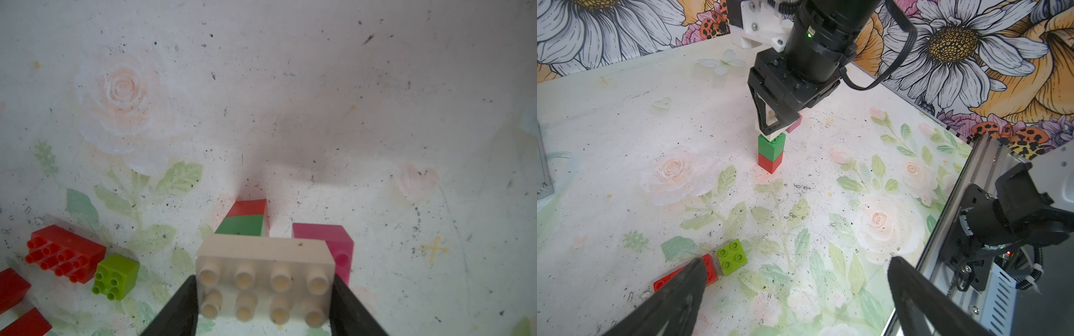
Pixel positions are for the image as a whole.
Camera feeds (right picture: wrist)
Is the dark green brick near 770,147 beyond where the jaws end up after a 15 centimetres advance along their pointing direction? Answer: Yes.
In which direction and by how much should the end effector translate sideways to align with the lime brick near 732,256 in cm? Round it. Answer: Left: 9 centimetres.
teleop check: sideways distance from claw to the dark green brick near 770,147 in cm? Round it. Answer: Left: 5 centimetres.
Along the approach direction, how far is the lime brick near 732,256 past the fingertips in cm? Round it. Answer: About 10 centimetres.
